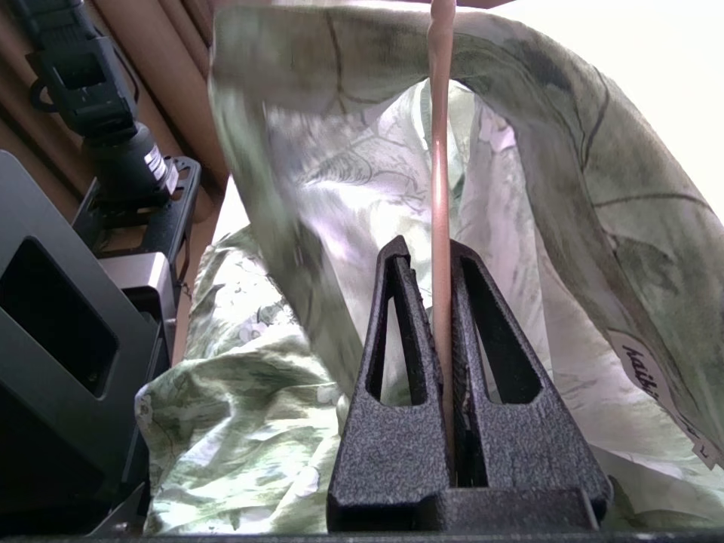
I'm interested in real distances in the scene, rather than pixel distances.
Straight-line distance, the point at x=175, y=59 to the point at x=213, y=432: 1258 mm.
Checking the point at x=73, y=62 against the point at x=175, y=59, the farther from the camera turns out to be the point at x=175, y=59.
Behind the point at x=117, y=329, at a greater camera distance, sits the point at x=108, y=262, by 126 mm.
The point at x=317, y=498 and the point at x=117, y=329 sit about 261 mm from each other.
